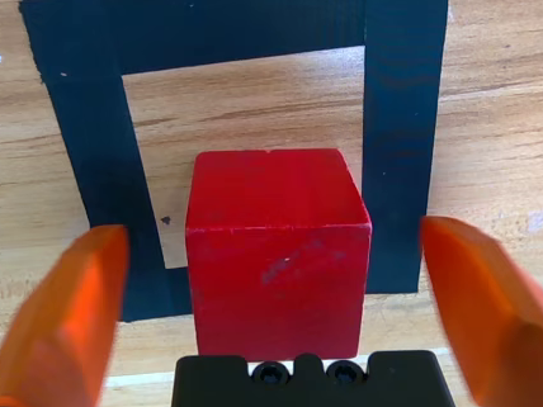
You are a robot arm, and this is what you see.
Operator: Could you estimate how far the spot at (67, 116) is from the camera, in mm?
Robot: about 131 mm
Operator: Distance of the spot at (537, 89) from the lens, in mm?
Robot: about 136 mm
Operator: Depth difference? the spot at (377, 179) vs. the spot at (268, 24). Report lengths in mm.
Robot: about 23 mm
Operator: In this picture, how far from the camera is the spot at (494, 19), in mm?
Robot: about 127 mm
Operator: In this picture, how far from the camera is the spot at (504, 1), in mm?
Robot: about 125 mm
Operator: The spot at (426, 33) — depth, in mm?
Robot: about 127 mm
